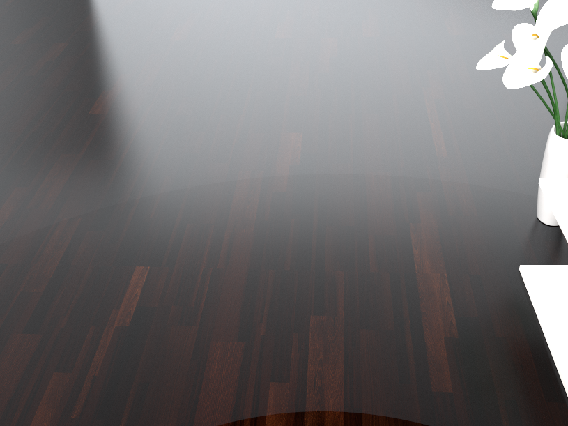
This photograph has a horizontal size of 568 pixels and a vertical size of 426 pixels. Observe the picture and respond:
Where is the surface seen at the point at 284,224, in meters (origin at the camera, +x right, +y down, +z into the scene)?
(0.00, 0.03, 1.92)

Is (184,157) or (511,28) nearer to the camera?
(184,157)

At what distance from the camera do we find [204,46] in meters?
2.95

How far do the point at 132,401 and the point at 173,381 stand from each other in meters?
0.10

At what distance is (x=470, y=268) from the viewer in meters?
1.75

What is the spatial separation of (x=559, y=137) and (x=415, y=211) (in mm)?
476

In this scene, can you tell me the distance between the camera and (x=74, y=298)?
1.73 meters

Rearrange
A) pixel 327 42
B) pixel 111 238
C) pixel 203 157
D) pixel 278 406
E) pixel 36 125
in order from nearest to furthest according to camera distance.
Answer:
pixel 278 406, pixel 111 238, pixel 203 157, pixel 36 125, pixel 327 42

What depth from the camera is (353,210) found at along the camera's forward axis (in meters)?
1.96

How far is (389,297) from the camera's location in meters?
1.68

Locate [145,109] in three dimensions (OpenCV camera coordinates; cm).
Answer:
(-58, -43, 251)

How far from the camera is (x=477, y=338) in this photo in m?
1.57

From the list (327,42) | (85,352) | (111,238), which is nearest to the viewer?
(85,352)

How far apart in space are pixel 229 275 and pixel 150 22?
196cm

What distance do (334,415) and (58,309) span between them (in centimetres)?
80

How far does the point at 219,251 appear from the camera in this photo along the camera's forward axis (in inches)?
72.7

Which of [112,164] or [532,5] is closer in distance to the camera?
[532,5]

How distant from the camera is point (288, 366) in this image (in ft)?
5.03

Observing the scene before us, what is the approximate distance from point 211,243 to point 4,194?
0.80 m

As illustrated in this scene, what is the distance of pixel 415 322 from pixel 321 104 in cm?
113

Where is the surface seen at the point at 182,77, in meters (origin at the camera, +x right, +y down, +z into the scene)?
(-0.46, -0.61, 2.70)

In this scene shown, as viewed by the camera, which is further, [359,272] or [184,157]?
[184,157]

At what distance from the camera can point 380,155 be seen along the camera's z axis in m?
2.17
